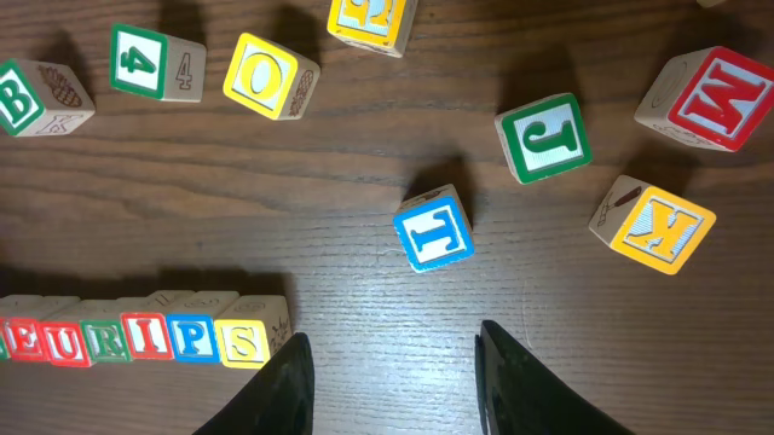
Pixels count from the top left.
### Gripper-to-yellow-faced block seen at (272, 76) alignment offset, please. Report lengths in mm. Format: JSON Use signs: + is right and up.
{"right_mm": -50, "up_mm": 55}

### How much should the hand move up or down, in its own frame, to line up with the green-framed cube seen at (541, 131)? Report lengths in mm. Format: JSON Count up as positive.
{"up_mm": 36}

### gripper has to go right for the blue block seen at (191, 326)? Format: JSON
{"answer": false}

### Q: how far are the fingertips from the yellowish cube seen at (651, 225)? Report lengths in mm. Format: JSON
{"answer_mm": 133}

